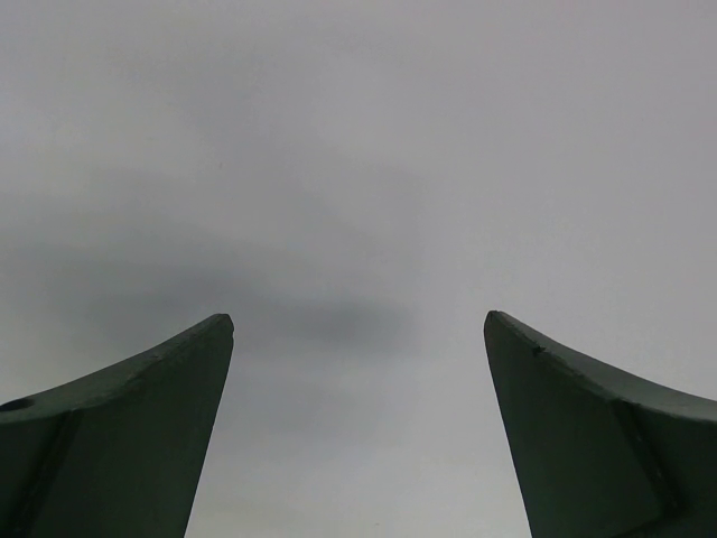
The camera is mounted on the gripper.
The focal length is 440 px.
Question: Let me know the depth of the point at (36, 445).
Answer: I'd say 0.058 m.

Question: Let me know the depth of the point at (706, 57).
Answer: I'd say 0.203 m.

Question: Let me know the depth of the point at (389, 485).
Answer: I'd say 0.244 m.

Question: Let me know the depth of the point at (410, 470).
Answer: I'd say 0.243 m.

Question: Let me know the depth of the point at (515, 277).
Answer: I'd say 0.220 m.

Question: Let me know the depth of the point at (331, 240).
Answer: I'd say 0.207 m.

